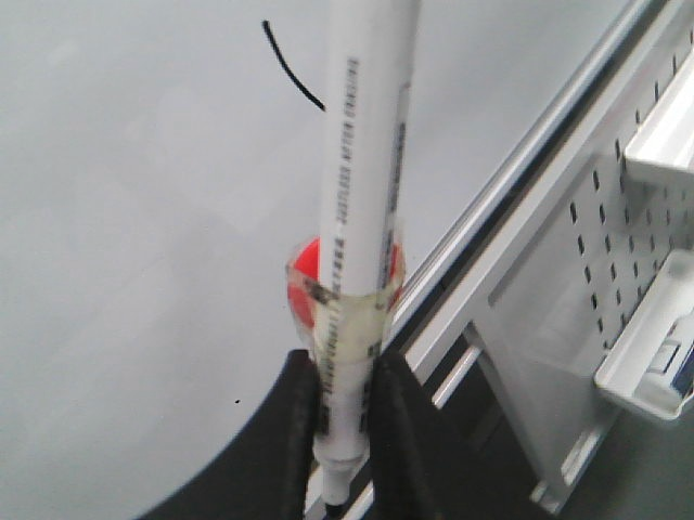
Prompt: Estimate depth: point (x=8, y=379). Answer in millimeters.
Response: 194

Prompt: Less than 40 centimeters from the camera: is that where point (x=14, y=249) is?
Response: Yes.

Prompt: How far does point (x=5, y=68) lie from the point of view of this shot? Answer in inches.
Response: 6.7

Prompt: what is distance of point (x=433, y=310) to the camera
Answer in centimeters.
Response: 36.5

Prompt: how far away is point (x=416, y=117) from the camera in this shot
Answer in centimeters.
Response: 29.7

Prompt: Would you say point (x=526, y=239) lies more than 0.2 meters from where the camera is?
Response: Yes.

